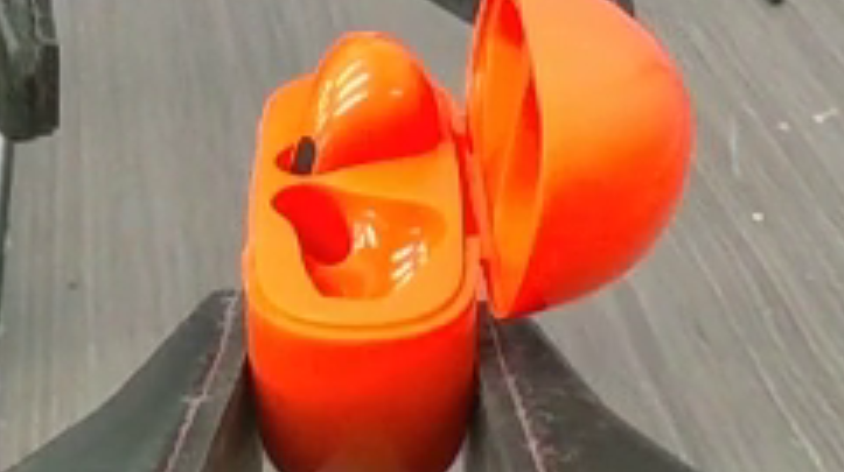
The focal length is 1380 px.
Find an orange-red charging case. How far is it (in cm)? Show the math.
Pixel: (407, 211)
Edge pixels: (256, 395), (612, 5)
Apparent size = √((612 − 256)² + (395 − 5)²) = 528 px
Real size ≈ 4.7 cm
Depth = focal length × real size ÷ apparent size = 1380 × 4.7 ÷ 528 = 12.3 cm
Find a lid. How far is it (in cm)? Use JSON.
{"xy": [579, 106], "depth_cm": 11.6}
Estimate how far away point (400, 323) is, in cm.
11.5
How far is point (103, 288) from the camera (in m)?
0.529
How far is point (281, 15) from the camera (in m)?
0.669
